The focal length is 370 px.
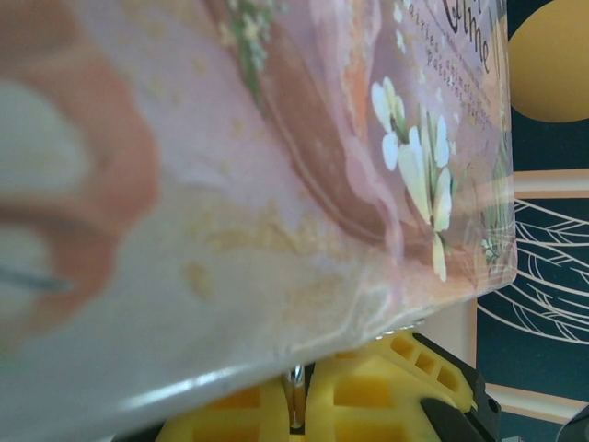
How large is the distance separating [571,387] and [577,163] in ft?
1.098

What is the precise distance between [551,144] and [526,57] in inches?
5.27

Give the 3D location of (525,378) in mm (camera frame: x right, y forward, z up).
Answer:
(370, 574, -248)

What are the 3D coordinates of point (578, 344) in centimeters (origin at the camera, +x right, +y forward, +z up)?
(42.7, 53.9, -18.2)

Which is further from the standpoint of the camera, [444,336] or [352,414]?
[444,336]

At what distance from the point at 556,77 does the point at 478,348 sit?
43.4cm

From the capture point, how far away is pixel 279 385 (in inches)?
2.63

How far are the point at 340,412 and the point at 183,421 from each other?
0.083 ft

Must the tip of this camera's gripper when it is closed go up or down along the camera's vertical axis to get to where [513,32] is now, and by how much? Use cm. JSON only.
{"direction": "up", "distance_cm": 31.9}

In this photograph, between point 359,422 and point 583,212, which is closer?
point 359,422

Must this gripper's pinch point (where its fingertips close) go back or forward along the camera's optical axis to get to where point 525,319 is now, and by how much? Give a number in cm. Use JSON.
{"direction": "forward", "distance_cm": 47.5}

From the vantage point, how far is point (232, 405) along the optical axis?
6.1cm

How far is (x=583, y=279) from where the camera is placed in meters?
0.530

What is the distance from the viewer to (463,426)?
0.056 m

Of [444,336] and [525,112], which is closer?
[525,112]

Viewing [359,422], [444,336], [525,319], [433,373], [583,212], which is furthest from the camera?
[444,336]

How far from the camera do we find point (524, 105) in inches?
21.37

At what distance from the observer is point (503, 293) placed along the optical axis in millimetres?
579

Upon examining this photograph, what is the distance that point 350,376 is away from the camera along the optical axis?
7.2cm

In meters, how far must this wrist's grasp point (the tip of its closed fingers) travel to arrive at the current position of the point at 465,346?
0.617

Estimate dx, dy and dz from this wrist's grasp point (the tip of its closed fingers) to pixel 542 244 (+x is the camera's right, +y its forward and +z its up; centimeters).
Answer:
(37.9, 45.6, 0.2)

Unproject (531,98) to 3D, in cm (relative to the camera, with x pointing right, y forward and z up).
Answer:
(35.6, 53.7, 18.6)

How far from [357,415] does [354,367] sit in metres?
0.014

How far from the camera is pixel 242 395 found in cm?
6.2

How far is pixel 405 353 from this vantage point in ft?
0.560

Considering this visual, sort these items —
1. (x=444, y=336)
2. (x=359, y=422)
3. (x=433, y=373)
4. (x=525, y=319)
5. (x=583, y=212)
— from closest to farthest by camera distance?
(x=359, y=422)
(x=433, y=373)
(x=583, y=212)
(x=525, y=319)
(x=444, y=336)
